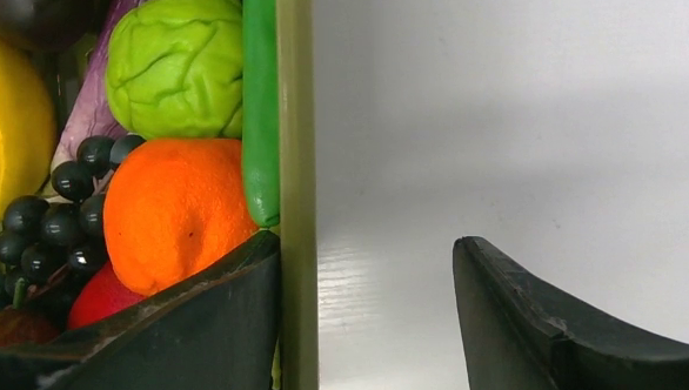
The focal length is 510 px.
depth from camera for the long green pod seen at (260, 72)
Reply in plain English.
In camera coordinates, the long green pod seen at (260, 72) has a depth of 15.5 cm.
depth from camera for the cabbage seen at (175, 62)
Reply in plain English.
In camera coordinates, the cabbage seen at (175, 62) has a depth of 18.0 cm.
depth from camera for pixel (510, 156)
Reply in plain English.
In camera coordinates, pixel (510, 156) has a depth of 29.1 cm.
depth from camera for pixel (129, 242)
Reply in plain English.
In camera coordinates, pixel (129, 242) has a depth of 17.7 cm.
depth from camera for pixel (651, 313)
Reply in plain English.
In camera coordinates, pixel (651, 313) has a depth of 30.2 cm.
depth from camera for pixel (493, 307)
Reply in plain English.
In camera coordinates, pixel (493, 307) has a depth of 10.0 cm.
